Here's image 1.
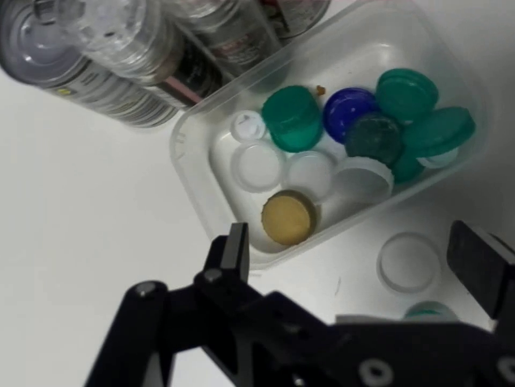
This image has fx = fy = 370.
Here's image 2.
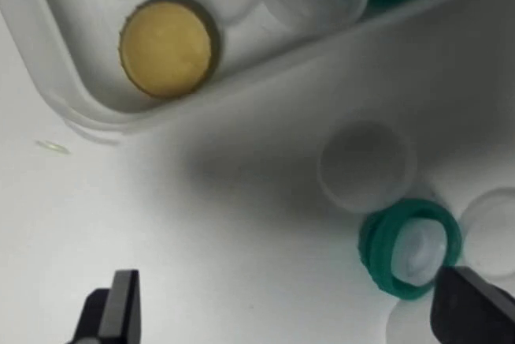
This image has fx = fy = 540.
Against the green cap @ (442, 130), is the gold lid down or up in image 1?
down
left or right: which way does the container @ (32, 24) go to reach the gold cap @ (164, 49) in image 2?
right
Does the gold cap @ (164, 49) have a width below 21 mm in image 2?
no
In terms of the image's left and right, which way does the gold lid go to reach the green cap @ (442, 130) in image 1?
right
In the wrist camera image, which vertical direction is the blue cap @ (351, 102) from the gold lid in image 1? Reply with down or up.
up
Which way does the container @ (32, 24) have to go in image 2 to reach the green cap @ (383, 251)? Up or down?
down
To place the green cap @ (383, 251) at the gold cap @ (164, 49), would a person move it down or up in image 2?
up
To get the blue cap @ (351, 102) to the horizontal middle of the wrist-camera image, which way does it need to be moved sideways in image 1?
left
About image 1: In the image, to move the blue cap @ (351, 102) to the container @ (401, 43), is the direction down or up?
up
